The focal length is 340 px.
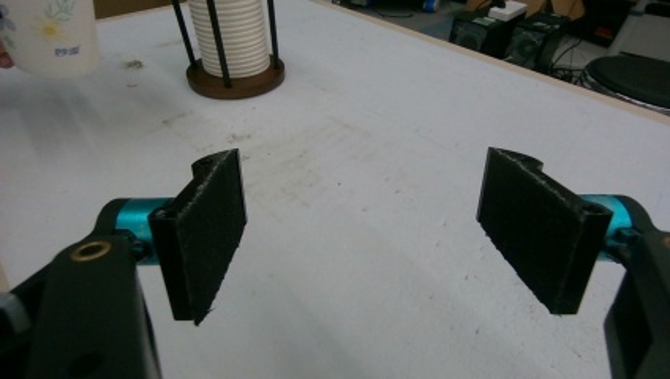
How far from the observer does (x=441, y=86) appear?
0.387 m

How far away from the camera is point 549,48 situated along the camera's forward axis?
1549 mm

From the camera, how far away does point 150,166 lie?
0.272 m

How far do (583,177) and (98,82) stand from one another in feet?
1.579

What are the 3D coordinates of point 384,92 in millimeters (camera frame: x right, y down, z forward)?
(55, -105, 373)

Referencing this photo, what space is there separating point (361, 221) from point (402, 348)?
3.41 inches

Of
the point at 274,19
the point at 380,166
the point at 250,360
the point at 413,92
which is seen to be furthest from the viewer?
the point at 413,92

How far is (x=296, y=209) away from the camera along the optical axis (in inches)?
9.60

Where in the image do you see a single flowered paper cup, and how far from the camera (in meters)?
(48,30), 0.227 meters

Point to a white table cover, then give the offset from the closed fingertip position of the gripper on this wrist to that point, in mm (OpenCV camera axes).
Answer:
[372, 158], offset (23, -32, 176)

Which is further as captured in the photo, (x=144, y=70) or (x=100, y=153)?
(x=144, y=70)

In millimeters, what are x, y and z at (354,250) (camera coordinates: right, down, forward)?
(13, 39, 220)

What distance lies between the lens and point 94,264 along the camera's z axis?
0.207ft

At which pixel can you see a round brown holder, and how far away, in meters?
(236, 78), 0.359 meters

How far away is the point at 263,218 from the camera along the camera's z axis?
236mm

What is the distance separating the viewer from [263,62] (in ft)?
1.210

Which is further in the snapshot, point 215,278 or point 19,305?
point 215,278

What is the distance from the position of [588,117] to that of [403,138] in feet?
0.659

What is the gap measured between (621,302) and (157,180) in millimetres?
274

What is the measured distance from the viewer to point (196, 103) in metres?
0.345
